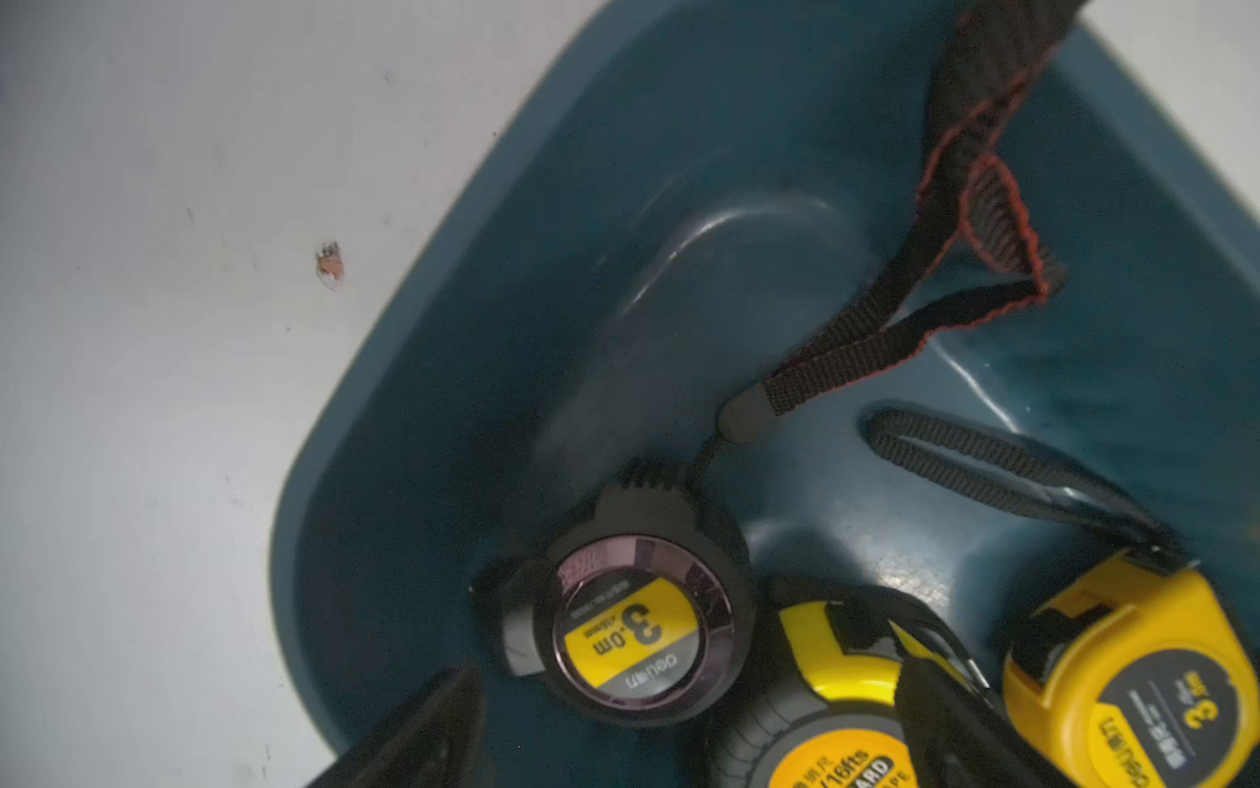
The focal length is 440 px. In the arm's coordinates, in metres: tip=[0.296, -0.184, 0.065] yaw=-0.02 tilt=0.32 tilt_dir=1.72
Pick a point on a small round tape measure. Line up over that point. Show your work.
Small round tape measure: at (623, 614)
Going straight down, the gripper lands at: (659, 594)
Offset right in the picture ≈ -0.010 m
Offset up in the picture ≈ -0.006 m
Picture right, in the arm's axes = (cos(yaw), sin(yaw)) = (cos(-0.02), sin(-0.02)) = (1.000, -0.020)
Picture up, in the arm's axes = (-sin(yaw), cos(yaw)) = (0.020, 1.000)
Move = offset right × picture right + offset up × picture up = -0.010 × (1.000, -0.020) + (-0.006) × (0.020, 1.000) = (-0.010, -0.006) m
Goal = tip + move = (0.296, -0.184) + (-0.010, -0.006) = (0.286, -0.190) m
Length of the move = √((-0.010)² + (-0.006)²) = 0.012 m
Lined up before the move (within 0.02 m)? 0.012 < 0.02, so yes
